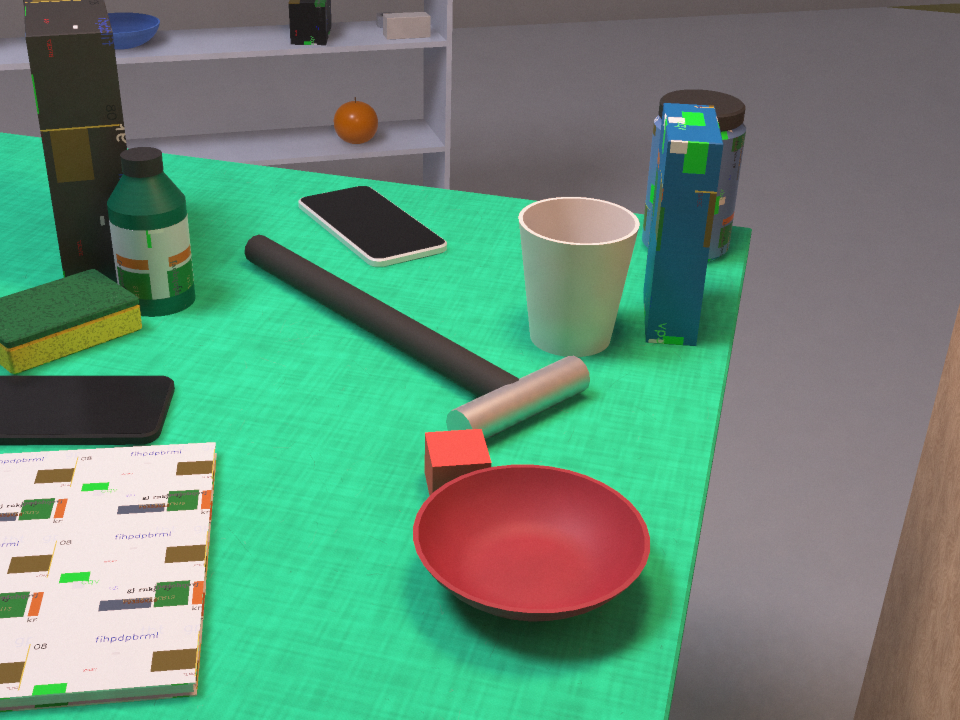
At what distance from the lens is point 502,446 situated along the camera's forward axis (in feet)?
2.59

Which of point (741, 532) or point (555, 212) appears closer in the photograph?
point (555, 212)

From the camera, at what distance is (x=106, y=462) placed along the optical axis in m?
0.74

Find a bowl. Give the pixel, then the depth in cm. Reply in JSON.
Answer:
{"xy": [531, 541], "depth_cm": 69.7}

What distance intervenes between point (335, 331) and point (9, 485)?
0.913 ft

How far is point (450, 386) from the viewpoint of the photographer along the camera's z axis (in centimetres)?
85.2

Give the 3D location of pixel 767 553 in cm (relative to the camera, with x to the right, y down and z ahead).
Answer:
(44.9, 30.2, 187.9)

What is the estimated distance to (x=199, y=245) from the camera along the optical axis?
104.5 cm

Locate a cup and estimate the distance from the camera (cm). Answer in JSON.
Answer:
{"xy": [575, 272], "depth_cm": 84.8}

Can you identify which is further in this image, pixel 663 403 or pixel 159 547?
pixel 663 403

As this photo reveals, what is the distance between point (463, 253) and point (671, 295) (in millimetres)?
223

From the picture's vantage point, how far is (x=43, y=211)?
1098 millimetres

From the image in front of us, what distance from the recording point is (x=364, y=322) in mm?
902

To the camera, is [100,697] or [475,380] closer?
[100,697]

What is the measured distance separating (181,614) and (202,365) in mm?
276

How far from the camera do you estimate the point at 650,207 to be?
1.04 meters

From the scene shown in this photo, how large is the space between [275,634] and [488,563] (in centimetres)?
12.5

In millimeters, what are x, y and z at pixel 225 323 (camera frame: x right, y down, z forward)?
(-195, -28, 923)

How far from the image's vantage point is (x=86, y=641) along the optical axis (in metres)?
0.61
